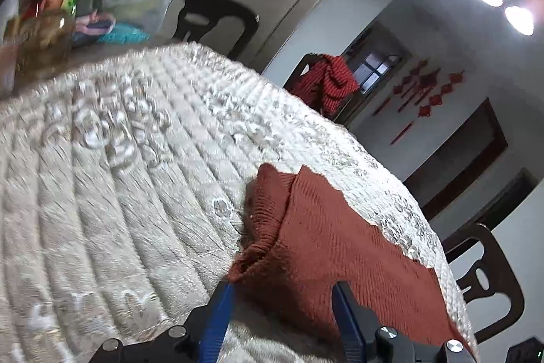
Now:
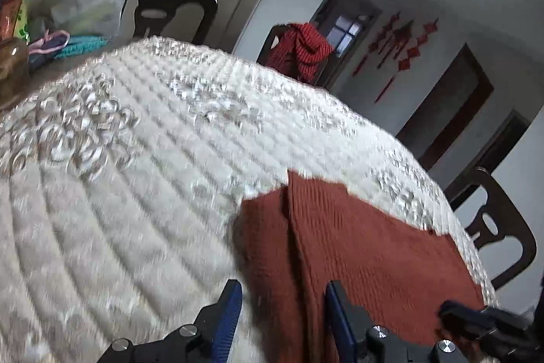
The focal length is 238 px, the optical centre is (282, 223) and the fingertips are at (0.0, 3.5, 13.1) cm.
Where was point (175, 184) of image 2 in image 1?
[198, 195]
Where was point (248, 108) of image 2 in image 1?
[272, 135]
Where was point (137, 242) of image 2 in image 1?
[157, 242]
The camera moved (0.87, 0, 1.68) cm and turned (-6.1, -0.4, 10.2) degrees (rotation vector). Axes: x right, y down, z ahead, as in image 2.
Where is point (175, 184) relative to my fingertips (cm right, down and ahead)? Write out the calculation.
In image 1: (198, 195)
Lens distortion: too large to triangulate
Estimated depth ≈ 15.7 cm
Right of the camera ≈ -7.7 cm
Down from the camera ≈ -2.8 cm
From the fingertips = (right, down, depth) - fingertips = (-7.7, -2.8, 15.7) - (0.0, 3.5, 13.1) = (-7.7, -6.3, 2.6) cm
Between the fingers? no
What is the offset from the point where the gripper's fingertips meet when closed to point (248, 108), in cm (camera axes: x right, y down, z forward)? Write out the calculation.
In image 1: (272, 135)
Lens distortion: too large to triangulate
Estimated depth ≈ 30.2 cm
Right of the camera ≈ -4.7 cm
Down from the camera ≈ -16.0 cm
From the fingertips = (right, down, depth) - fingertips = (-4.7, -16.0, 30.2) - (0.0, 3.5, 13.1) = (-4.7, -19.5, 17.1) cm
Between the fingers? no
